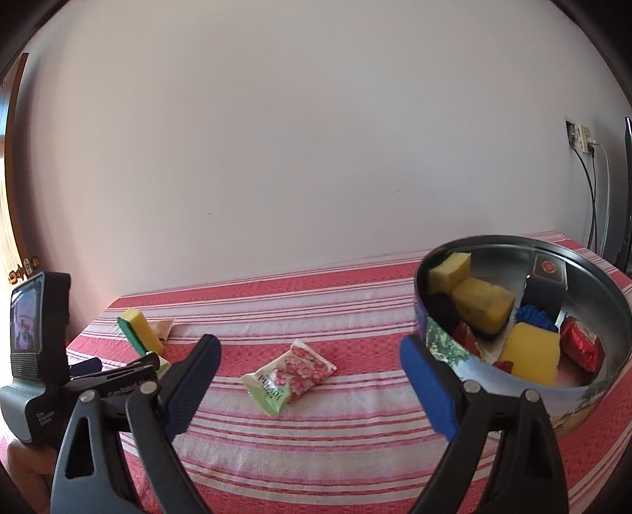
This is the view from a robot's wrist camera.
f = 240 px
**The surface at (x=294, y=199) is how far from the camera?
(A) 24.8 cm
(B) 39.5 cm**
(B) 39.5 cm

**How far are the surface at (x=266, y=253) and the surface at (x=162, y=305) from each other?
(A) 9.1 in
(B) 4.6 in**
(A) 9.1 in

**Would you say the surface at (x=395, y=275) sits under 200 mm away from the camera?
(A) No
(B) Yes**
(A) No

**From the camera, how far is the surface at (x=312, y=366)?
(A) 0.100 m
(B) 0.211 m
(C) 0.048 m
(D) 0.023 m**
(B) 0.211 m

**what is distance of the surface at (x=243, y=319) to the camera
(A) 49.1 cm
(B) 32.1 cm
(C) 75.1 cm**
(B) 32.1 cm

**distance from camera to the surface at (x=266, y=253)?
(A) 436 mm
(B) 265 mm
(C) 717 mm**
(A) 436 mm

